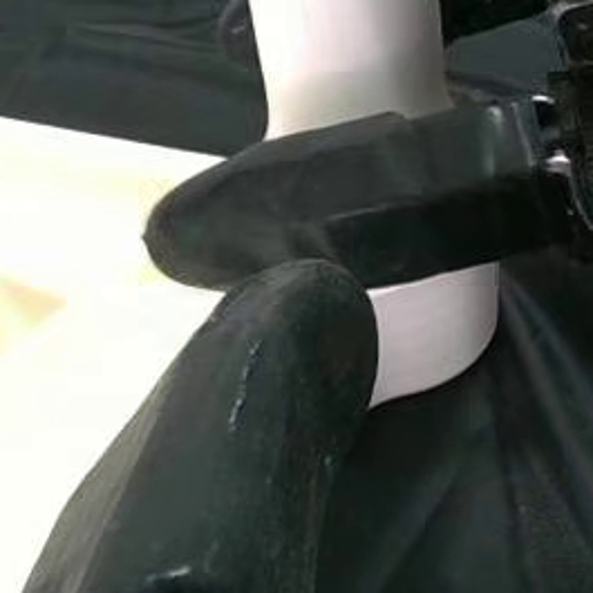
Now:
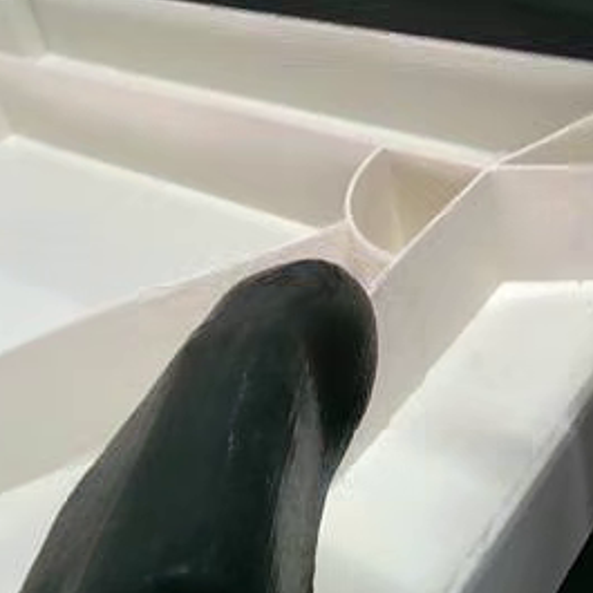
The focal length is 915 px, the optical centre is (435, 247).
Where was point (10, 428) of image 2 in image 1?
out of view
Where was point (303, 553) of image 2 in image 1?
on the gripper
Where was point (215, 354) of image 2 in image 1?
on the gripper
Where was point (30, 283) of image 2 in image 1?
out of view
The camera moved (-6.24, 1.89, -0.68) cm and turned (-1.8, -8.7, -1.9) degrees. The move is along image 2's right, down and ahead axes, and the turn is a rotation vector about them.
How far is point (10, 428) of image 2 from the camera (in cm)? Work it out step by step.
In image 1: out of view, so can't triangulate
Estimated depth ≈ 17.1 cm
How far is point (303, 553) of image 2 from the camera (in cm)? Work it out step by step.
In image 1: it moves with the camera, so can't triangulate
Estimated depth ≈ 7.3 cm
